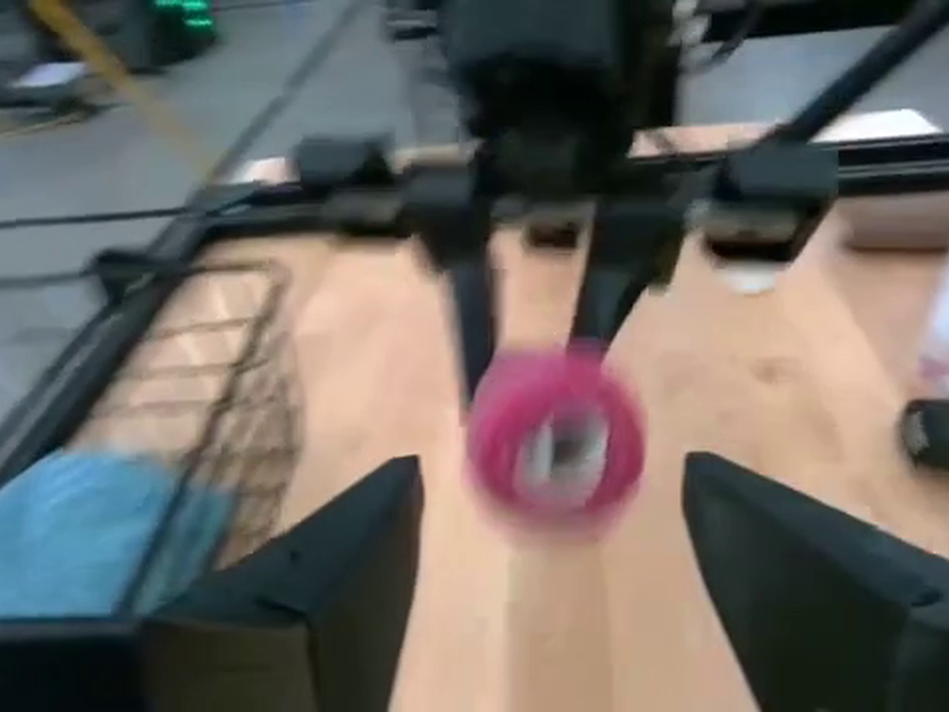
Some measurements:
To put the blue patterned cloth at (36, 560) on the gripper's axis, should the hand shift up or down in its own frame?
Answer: The gripper should go down.
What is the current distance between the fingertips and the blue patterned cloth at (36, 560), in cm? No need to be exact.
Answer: It's 28 cm.
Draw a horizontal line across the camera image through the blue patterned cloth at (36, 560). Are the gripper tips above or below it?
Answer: The gripper tips appear above the blue patterned cloth at (36, 560) in the camera image.
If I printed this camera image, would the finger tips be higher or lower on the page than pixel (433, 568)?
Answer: The finger tips are higher in the camera image.
